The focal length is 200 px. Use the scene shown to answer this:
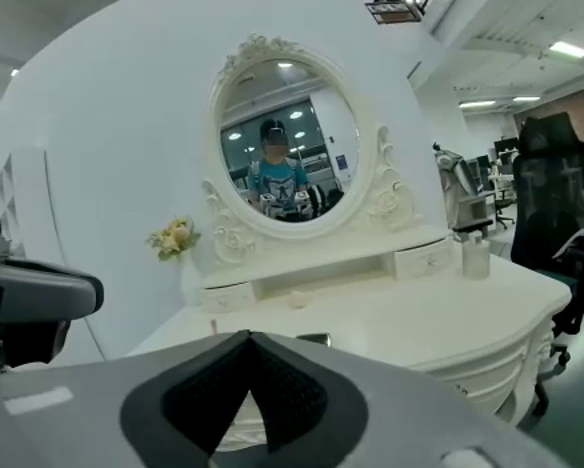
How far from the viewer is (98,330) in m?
0.846

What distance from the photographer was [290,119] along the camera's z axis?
61.9cm

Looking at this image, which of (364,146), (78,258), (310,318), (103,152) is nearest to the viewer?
(310,318)

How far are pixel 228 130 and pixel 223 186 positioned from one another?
0.670ft

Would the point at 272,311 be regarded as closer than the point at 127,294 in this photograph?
Yes

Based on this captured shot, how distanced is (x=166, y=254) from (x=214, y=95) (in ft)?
1.859

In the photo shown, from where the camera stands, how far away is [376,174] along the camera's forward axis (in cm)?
58.6

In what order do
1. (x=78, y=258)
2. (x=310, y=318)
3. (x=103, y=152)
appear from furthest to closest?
(x=78, y=258), (x=103, y=152), (x=310, y=318)

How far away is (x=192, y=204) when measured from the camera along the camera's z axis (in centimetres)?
66.5

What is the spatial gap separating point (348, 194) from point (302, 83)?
15.70 inches

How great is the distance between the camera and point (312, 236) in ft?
2.050

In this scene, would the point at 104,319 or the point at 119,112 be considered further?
the point at 104,319

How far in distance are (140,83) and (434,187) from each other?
1.200m

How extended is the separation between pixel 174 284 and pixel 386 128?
949 millimetres

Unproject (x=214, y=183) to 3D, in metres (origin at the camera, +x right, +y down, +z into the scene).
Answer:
(-0.252, -0.169, 0.615)

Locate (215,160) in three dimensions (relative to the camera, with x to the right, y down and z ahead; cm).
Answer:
(-24.6, -24.6, 60.8)

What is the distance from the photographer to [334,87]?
1.915 feet

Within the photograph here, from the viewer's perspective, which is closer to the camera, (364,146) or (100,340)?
(364,146)

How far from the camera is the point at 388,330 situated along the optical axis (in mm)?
336

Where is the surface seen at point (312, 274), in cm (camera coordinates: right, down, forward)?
(6.7, 12.7, 64.1)

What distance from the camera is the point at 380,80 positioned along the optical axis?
1.823 feet

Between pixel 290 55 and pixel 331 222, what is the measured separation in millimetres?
560

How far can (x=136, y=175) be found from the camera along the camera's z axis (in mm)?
666
